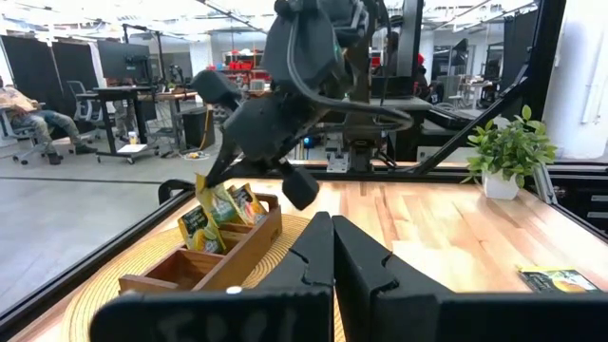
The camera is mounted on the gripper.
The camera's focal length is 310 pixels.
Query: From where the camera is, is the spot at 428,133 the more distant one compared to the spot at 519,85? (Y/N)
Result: Y
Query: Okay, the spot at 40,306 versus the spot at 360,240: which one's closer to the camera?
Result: the spot at 360,240
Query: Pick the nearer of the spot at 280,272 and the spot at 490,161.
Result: the spot at 280,272
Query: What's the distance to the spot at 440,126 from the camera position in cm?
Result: ~106cm
